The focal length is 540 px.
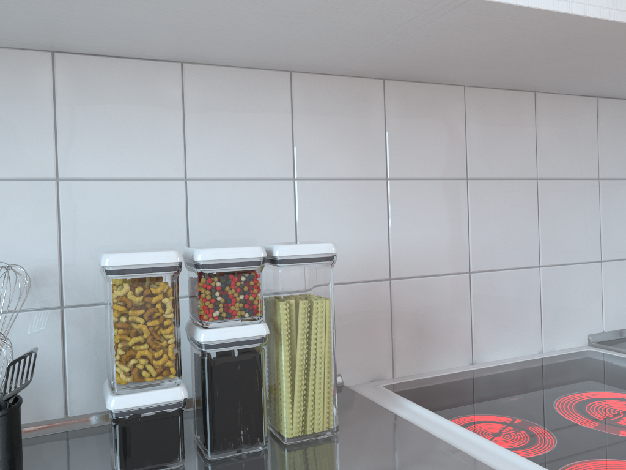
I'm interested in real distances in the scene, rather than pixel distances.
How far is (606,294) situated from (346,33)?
2.95 feet

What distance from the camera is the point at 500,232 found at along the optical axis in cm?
111

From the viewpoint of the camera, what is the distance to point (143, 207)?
0.83 m

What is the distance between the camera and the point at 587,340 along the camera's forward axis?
1.21 meters

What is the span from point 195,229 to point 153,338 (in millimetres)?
264

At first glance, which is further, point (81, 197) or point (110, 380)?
point (81, 197)

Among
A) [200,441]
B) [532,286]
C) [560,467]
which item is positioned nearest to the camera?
[560,467]

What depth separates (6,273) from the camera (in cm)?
76

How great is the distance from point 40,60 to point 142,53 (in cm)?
14

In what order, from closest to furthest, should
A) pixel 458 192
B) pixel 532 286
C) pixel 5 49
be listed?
pixel 5 49 < pixel 458 192 < pixel 532 286

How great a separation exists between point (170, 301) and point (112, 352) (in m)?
0.09

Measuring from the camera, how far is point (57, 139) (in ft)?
2.59

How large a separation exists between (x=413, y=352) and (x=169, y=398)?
54cm

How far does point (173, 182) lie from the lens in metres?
0.85

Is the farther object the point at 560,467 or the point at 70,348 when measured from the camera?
the point at 70,348

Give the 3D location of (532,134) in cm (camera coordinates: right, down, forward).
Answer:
(50, -20, 114)

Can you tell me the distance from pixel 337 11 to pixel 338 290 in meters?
0.48

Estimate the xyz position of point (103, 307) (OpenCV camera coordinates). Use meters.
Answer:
(-0.29, 0.12, 0.81)

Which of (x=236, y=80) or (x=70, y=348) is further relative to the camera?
(x=236, y=80)

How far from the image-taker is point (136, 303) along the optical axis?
2.06 ft

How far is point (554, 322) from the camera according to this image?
117 cm

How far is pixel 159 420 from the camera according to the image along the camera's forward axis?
0.64 metres

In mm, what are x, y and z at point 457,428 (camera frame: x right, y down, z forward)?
(221, 273, 743)
